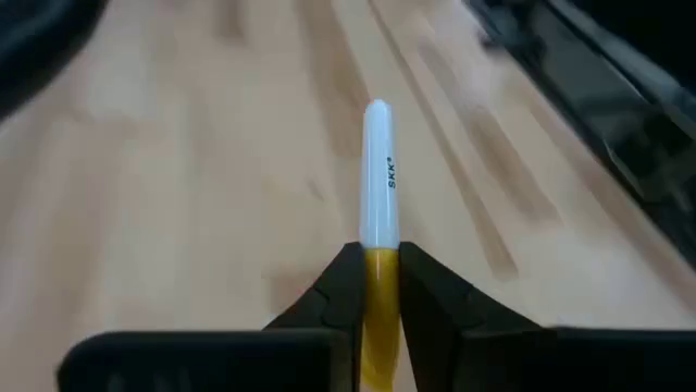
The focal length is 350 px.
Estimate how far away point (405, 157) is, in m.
0.238
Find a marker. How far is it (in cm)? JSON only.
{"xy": [381, 240], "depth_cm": 10.0}
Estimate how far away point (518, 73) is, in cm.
30.4
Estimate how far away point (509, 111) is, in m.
0.272
